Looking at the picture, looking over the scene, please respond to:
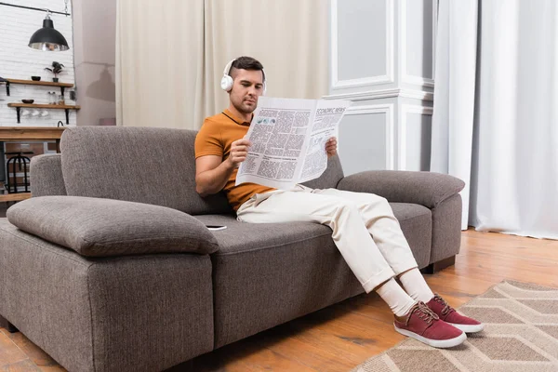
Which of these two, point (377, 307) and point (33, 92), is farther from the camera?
point (33, 92)

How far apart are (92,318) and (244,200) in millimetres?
877

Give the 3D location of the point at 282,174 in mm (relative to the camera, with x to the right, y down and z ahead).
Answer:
(11, -41, 1697)

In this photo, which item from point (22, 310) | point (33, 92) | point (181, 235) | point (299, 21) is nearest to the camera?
point (181, 235)

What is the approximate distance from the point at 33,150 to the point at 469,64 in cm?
465

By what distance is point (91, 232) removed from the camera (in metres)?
1.06

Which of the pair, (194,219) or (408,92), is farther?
(408,92)

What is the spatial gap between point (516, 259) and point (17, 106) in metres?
5.34

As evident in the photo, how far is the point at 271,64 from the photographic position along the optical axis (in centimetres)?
400

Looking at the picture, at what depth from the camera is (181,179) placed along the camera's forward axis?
6.29 feet

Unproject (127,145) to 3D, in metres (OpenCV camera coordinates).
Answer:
(-0.56, -0.15, 1.81)

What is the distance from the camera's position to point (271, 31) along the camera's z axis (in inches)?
158

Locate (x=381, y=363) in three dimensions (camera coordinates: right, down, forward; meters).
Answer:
(0.28, 0.49, 1.34)

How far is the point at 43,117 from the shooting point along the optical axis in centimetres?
584

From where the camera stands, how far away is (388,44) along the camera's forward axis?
3.07 metres

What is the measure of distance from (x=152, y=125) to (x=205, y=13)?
1.47 metres

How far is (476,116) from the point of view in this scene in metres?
3.37

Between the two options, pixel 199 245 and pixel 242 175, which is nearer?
pixel 199 245

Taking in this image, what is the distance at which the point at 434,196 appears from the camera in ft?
6.99

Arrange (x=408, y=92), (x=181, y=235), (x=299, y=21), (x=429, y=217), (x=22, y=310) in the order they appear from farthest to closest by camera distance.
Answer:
(x=299, y=21), (x=408, y=92), (x=429, y=217), (x=22, y=310), (x=181, y=235)

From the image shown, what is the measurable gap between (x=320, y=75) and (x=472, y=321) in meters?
2.41

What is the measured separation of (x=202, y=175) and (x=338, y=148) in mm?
1793

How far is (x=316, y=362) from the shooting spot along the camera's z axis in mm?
1385
